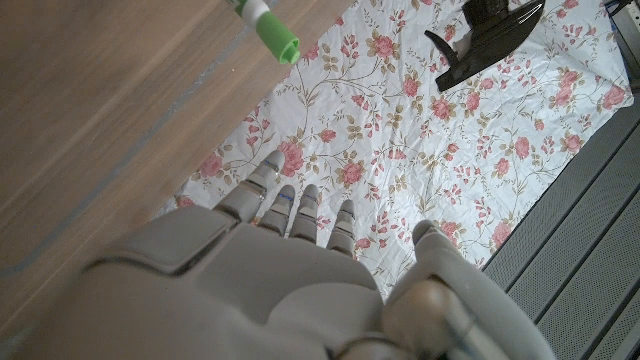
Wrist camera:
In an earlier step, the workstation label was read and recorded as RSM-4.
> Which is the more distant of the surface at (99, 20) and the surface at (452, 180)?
surface at (452, 180)
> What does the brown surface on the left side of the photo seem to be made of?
It seems to be made of wood or a wood-effect material.
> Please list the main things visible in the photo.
Robotic hand, floral cloth, green-capped marker, glossy black object, brown surface, grey slatted surface
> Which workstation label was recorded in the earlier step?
The recorded workstation label was RSM-4.
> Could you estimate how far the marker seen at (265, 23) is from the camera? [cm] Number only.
13.7
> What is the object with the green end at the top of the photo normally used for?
It appears to be a marker, which is normally used for writing or drawing.
